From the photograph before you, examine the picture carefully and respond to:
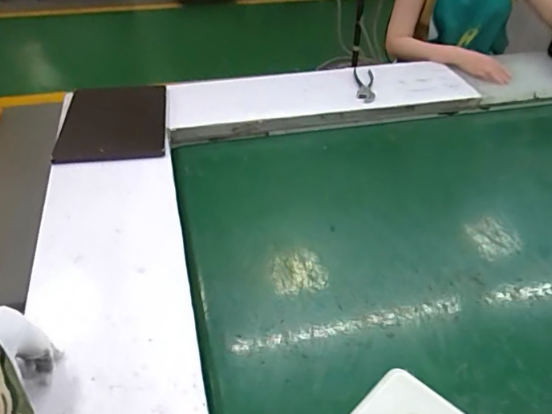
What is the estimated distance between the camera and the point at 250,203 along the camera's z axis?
41.23 inches

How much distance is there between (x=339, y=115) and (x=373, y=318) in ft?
2.134

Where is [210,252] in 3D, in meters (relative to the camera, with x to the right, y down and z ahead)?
(-0.125, 0.086, 0.931)

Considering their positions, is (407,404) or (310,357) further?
(310,357)

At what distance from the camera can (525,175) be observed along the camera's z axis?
47.62 inches

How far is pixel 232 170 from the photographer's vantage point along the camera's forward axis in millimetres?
1157

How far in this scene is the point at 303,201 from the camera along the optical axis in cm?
104.6

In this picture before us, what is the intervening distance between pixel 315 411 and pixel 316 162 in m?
0.635

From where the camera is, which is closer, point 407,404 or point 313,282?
point 407,404

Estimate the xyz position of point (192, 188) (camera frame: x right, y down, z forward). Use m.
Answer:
(-0.188, -0.041, 1.099)

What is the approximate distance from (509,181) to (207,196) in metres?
0.733

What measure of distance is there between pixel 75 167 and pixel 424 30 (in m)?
1.224

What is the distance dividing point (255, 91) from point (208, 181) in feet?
1.249

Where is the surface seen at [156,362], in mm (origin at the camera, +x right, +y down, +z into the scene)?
(-166, 215, 678)

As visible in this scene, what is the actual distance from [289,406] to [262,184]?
0.527 m

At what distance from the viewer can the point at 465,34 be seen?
160.1 centimetres

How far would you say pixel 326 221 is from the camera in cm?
100.6

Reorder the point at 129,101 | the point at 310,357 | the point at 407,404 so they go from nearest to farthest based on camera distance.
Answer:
the point at 407,404 < the point at 310,357 < the point at 129,101

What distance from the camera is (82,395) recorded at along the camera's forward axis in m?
0.639

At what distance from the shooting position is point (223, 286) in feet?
2.887

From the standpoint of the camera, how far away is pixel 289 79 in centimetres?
141.4

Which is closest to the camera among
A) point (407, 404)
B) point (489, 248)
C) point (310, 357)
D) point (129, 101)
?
point (407, 404)

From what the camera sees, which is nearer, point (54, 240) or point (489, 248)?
point (54, 240)
